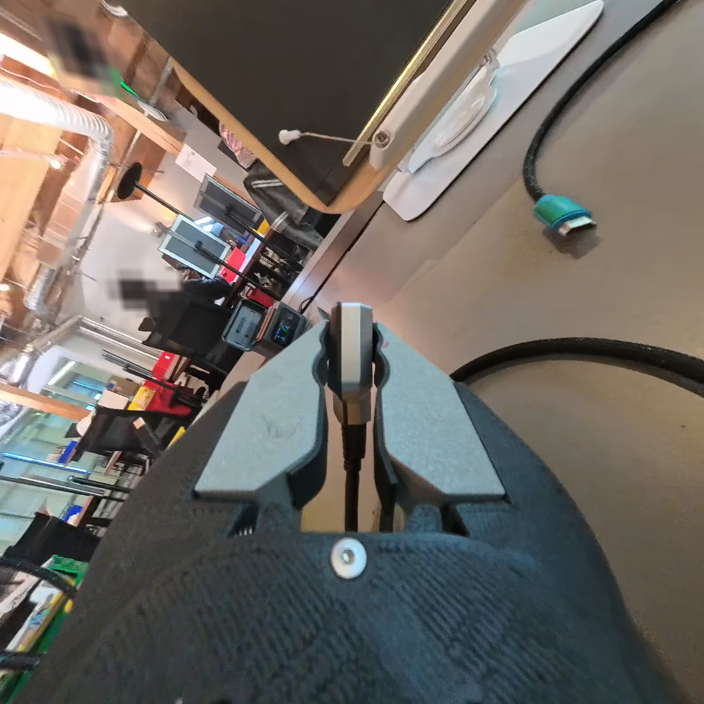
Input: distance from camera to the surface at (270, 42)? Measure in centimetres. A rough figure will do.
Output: 24 centimetres.
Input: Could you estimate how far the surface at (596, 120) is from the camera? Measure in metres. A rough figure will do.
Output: 0.20 metres.
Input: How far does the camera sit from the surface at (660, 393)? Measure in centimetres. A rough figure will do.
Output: 11 centimetres.
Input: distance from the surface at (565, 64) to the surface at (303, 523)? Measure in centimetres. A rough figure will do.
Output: 44 centimetres.
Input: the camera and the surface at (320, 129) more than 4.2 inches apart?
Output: Yes.
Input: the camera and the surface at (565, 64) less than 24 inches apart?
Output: Yes.
